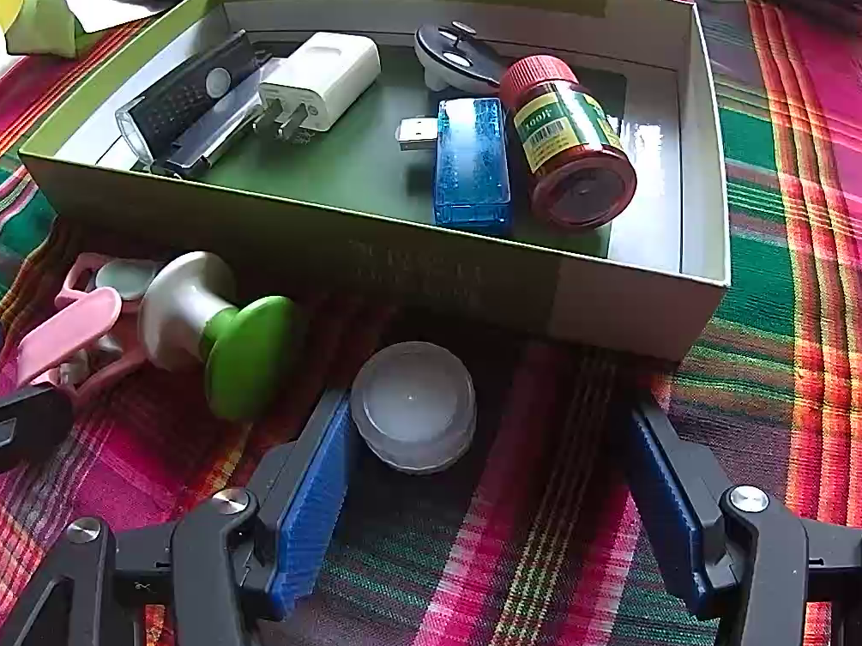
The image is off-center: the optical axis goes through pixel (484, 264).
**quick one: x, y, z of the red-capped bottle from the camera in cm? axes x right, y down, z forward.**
(2.7, -2.3, 13.9)

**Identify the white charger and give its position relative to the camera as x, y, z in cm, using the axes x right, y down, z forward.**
(-5.7, -7.3, 18.3)

